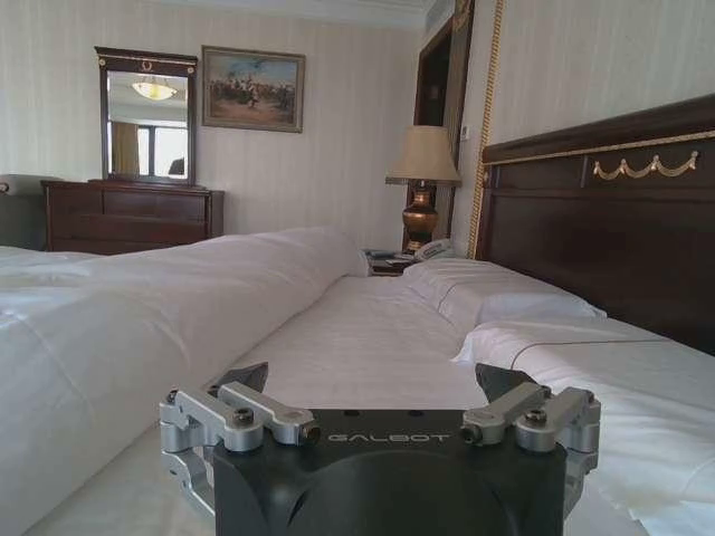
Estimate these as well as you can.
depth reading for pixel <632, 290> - 3.8 feet
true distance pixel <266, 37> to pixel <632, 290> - 10.9 feet
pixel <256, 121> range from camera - 11.7 feet
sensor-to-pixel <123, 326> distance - 2.1 feet
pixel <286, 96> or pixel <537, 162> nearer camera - pixel <537, 162>
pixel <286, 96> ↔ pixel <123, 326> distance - 10.8 feet
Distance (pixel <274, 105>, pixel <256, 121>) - 0.6 feet
